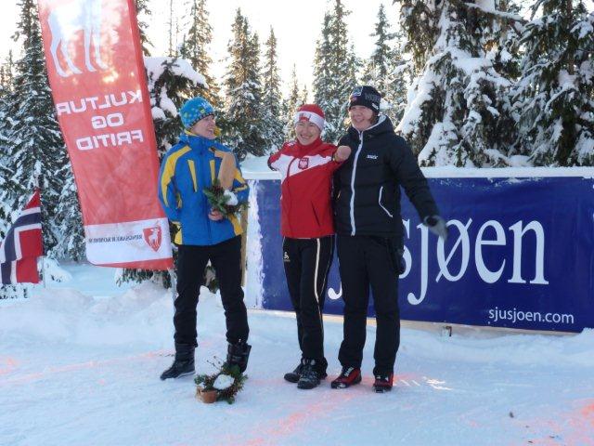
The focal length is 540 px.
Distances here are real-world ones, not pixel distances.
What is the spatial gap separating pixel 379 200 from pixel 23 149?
27776 millimetres

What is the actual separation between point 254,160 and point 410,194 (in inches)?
1164

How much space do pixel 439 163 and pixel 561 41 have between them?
2755 millimetres

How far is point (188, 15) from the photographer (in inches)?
1592

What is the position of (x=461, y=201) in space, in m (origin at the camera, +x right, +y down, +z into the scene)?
(1.48, -0.20, 4.82)

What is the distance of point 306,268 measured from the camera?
3.79 m

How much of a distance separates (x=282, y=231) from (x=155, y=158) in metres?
1.94

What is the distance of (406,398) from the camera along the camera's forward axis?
3.48 meters

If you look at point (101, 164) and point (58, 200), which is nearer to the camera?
point (101, 164)

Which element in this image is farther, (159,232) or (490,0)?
(490,0)

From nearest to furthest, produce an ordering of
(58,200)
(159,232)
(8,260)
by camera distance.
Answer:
(159,232) → (8,260) → (58,200)

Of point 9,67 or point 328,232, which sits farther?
point 9,67

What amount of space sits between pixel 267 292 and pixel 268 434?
268 centimetres

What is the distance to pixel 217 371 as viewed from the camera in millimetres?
4125

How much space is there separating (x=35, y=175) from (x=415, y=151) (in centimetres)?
2324

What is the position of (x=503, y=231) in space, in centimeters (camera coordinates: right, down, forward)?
(180, 8, 467)

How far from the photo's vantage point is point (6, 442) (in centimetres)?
282

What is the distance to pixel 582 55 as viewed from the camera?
732 centimetres

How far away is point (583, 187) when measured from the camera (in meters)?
4.47

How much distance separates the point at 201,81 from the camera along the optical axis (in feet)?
24.1

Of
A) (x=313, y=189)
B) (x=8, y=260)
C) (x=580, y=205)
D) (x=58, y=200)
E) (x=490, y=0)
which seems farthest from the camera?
(x=58, y=200)

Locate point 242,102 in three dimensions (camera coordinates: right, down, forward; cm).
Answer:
(-384, -849, 3784)

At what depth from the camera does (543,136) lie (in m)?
8.04
